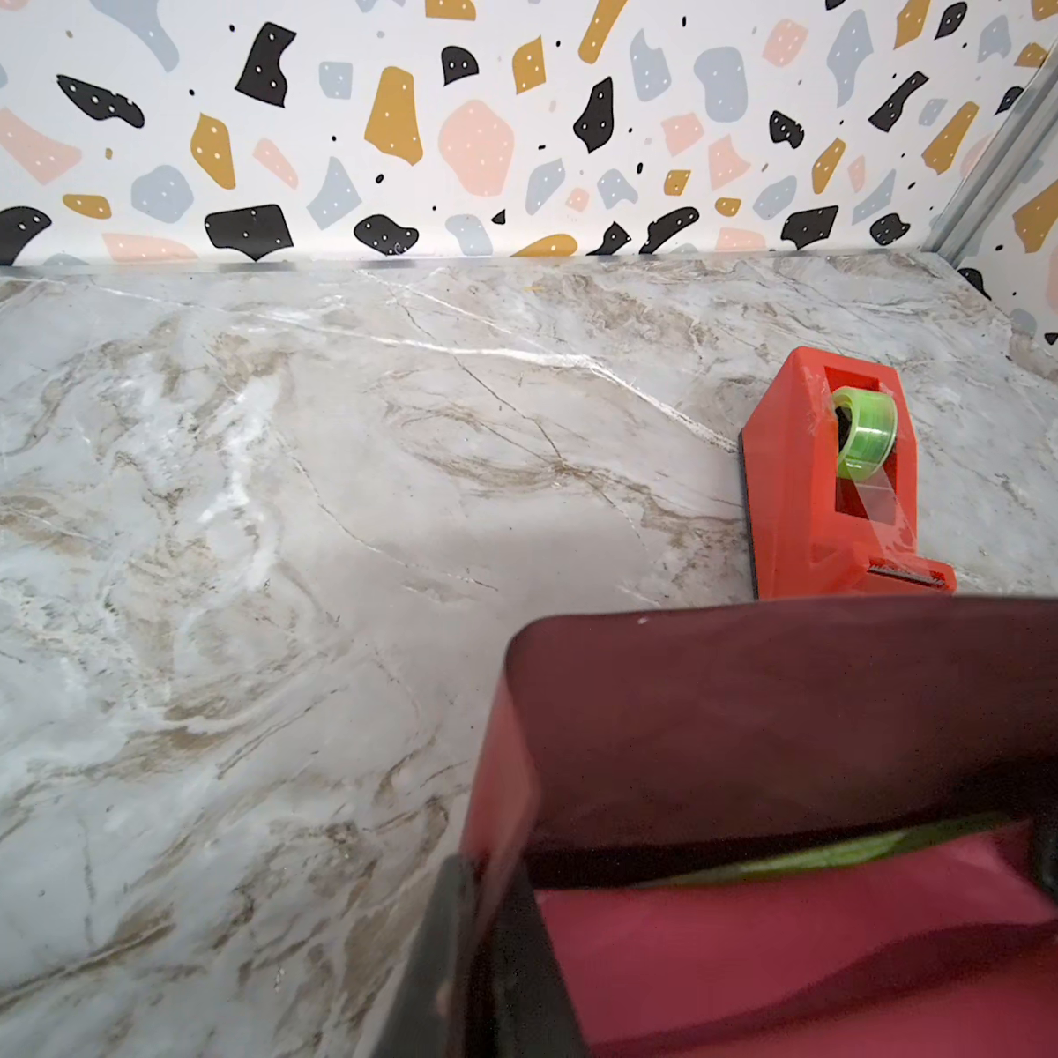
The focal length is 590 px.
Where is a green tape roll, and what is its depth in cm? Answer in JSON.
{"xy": [866, 413], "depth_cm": 28.2}
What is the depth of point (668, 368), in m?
0.411
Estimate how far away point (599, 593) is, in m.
0.297
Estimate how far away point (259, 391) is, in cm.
34.6
